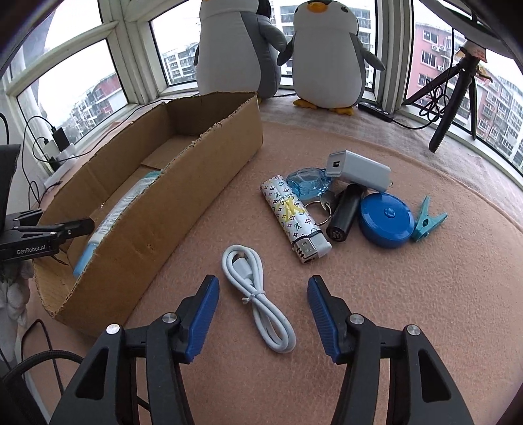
1. Is the patterned lighter too wide for a parallel gripper with a 1 cm stroke? Return a boolean.
True
2. Which way along the image's horizontal axis does the patterned lighter need to go to meet the cardboard box @ (200,141)? Reply with left or right.
left
3. Relative to the cardboard box @ (200,141), which way is the teal clip in the photo: right or left?
right
4. Considering only the image's vertical axis, to reach the cardboard box @ (200,141), which way does the teal clip need to move?
up
5. Seen in the photo, is the cardboard box @ (200,141) positioned left or right of the white charger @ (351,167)?
left
6. Looking from the cardboard box @ (200,141) in the image, is the patterned lighter up or down?
down
